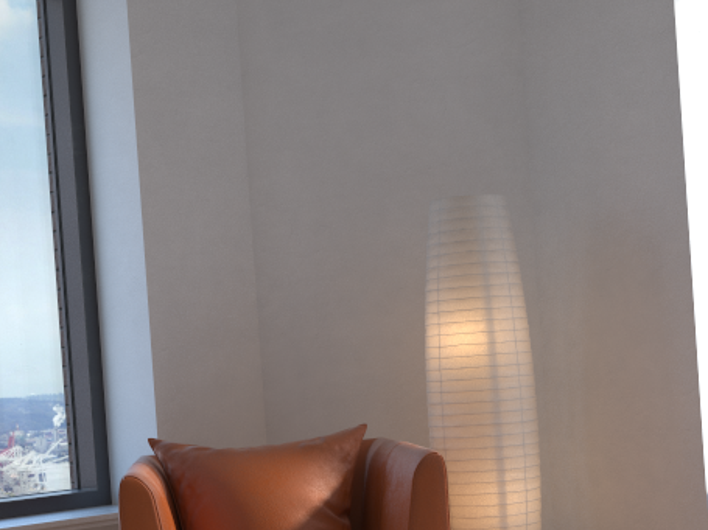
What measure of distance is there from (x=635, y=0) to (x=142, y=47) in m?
1.63

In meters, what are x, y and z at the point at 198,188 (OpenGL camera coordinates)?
(-0.54, 0.26, -4.81)

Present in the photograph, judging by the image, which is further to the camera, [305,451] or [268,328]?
[268,328]

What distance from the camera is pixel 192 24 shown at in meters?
4.87

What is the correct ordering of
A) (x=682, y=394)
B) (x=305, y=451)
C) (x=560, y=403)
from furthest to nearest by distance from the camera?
1. (x=560, y=403)
2. (x=682, y=394)
3. (x=305, y=451)

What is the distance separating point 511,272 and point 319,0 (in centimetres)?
128

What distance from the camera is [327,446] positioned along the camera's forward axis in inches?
162

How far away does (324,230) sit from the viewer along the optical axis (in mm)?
4915

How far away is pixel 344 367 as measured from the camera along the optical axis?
488cm

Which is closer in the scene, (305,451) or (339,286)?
(305,451)

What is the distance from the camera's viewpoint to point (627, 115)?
14.9ft

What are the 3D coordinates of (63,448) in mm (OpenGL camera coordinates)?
(-1041, -656, -4882)

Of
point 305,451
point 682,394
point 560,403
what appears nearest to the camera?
point 305,451

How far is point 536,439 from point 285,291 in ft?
3.55

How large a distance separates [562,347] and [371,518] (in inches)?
41.2

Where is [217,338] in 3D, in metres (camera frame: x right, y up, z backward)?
(-0.48, -0.26, -4.80)

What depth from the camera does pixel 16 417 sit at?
15.7ft

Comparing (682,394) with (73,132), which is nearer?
(682,394)

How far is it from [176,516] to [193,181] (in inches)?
50.7

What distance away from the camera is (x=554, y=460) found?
4768 mm

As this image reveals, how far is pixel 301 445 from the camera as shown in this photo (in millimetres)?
4099

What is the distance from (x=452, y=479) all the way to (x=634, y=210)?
3.46ft

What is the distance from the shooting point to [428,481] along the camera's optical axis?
3.64 metres
